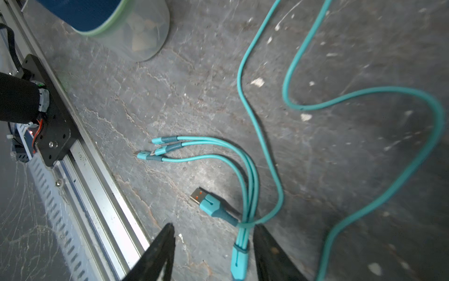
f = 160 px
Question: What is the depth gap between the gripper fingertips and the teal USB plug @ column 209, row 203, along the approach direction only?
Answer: 4.5 cm.

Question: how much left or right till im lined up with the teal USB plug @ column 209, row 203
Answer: Roughly 0.7 cm to the left for the teal USB plug @ column 209, row 203.

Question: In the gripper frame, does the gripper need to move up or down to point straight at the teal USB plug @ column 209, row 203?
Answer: To aim directly at the teal USB plug @ column 209, row 203, the end effector must shift, in its own frame, down.

